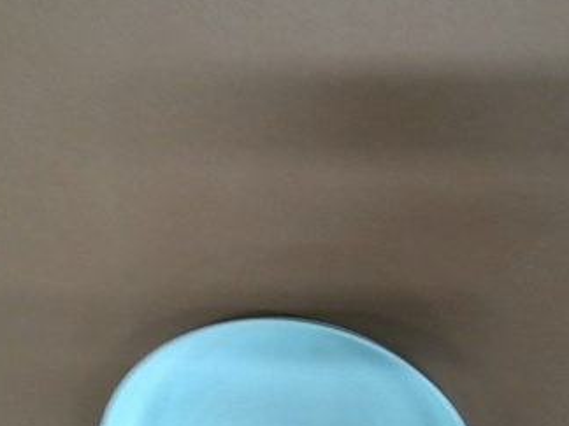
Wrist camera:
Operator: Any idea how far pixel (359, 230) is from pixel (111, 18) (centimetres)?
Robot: approx. 13.4 centimetres
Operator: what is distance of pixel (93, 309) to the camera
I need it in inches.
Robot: approx. 12.8 inches
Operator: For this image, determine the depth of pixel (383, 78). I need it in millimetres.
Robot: approx. 272 millimetres
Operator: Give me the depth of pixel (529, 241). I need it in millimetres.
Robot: approx. 281 millimetres
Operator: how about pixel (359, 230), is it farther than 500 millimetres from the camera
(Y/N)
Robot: N
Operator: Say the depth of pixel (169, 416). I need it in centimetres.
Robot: approx. 32.9 centimetres
